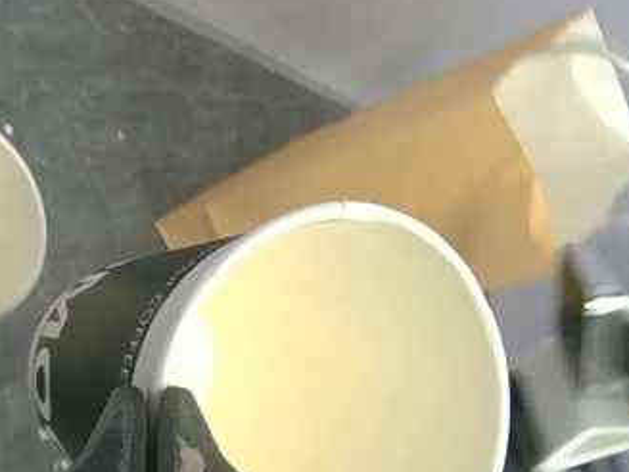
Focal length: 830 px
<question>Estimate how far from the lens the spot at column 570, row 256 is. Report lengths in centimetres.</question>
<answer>About 30 cm.</answer>
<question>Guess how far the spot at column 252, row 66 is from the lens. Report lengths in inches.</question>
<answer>Estimated at 30 in.</answer>
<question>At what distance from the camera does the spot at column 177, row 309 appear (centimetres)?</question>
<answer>14 cm or so.</answer>
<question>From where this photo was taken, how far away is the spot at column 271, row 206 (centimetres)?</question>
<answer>Estimated at 56 cm.</answer>
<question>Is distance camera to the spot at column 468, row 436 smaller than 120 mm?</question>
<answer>No</answer>
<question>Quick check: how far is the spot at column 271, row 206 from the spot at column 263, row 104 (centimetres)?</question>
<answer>Roughly 23 cm in a straight line.</answer>
